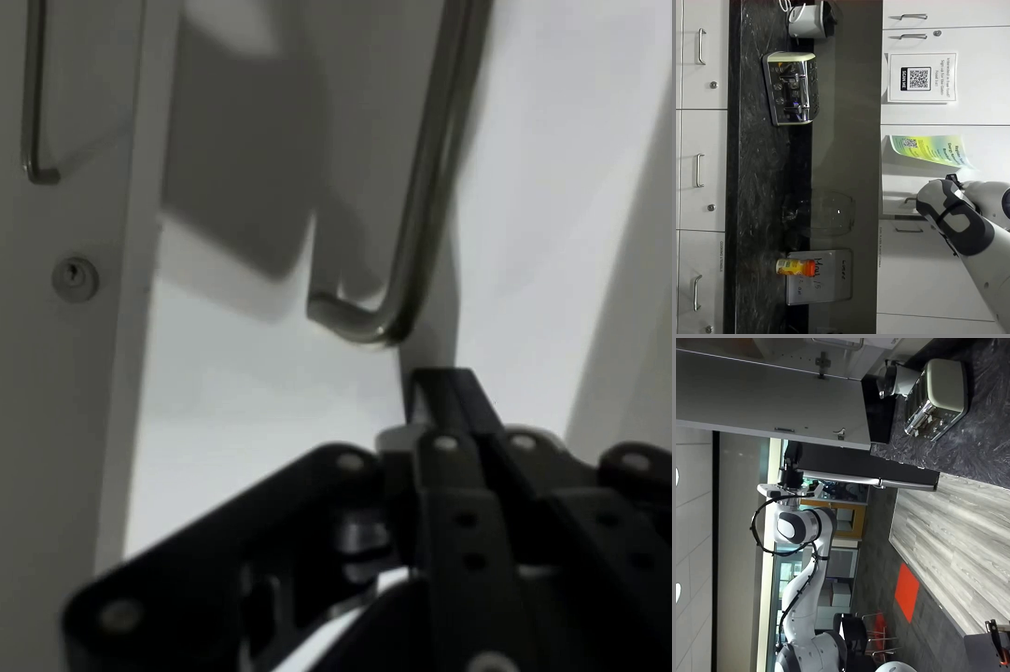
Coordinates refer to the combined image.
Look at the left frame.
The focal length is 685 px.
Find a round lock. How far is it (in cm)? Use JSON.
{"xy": [75, 281], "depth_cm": 36.5}
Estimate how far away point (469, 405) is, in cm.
14.5
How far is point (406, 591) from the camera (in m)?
0.092
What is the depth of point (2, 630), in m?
0.429
